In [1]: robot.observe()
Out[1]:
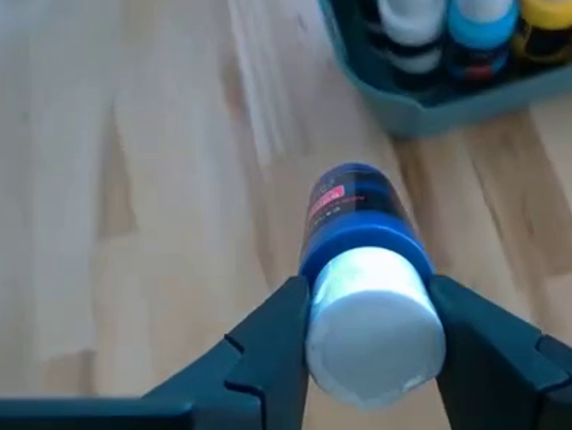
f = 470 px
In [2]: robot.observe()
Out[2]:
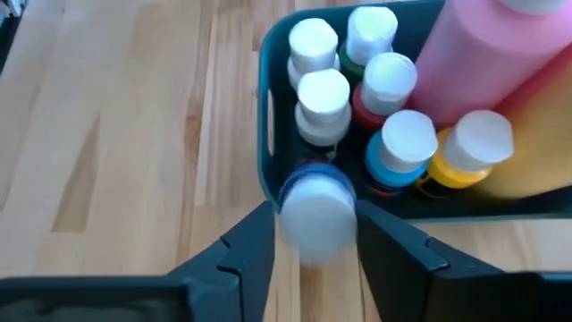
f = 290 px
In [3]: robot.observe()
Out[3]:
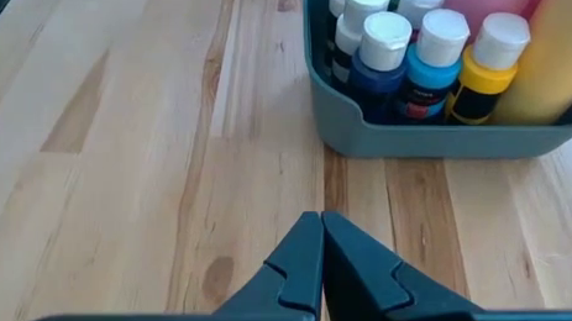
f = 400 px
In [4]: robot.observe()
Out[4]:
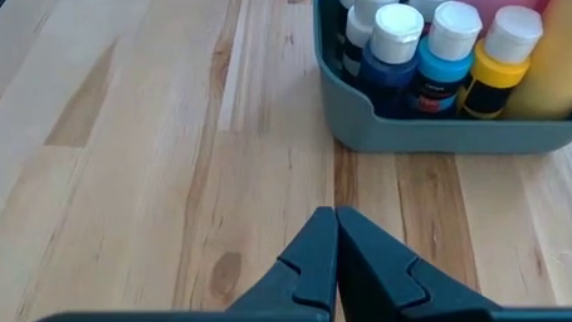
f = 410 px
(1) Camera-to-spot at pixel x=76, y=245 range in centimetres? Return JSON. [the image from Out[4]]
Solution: {"answer_cm": 26.2}
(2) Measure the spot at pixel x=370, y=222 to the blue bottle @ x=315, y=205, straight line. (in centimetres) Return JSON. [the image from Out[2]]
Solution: {"answer_cm": 1.9}
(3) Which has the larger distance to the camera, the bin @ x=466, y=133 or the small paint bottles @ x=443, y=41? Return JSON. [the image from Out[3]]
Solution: {"answer": "bin"}
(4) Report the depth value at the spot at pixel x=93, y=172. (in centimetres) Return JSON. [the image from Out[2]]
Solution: {"answer_cm": 26.0}
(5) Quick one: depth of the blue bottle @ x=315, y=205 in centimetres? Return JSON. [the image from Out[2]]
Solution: {"answer_cm": 9.6}
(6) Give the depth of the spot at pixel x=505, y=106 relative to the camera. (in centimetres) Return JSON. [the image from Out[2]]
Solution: {"answer_cm": 14.5}
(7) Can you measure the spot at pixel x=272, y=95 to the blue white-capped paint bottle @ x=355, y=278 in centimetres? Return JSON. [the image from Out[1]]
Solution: {"answer_cm": 26.4}
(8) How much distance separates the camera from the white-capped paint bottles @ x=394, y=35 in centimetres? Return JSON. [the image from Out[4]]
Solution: {"answer_cm": 23.0}
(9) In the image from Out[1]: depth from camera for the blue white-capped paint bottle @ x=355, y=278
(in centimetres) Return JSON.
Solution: {"answer_cm": 8.8}
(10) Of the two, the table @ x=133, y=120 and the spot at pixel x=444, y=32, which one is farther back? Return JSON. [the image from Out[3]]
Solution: {"answer": "table @ x=133, y=120"}
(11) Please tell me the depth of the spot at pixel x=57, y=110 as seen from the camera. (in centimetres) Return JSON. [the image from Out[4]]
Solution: {"answer_cm": 32.1}
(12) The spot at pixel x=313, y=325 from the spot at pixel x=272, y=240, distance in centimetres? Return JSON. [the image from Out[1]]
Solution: {"answer_cm": 21.9}
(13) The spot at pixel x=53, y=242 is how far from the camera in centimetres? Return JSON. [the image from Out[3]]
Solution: {"answer_cm": 26.0}
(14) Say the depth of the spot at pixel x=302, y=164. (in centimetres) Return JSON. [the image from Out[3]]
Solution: {"answer_cm": 29.3}
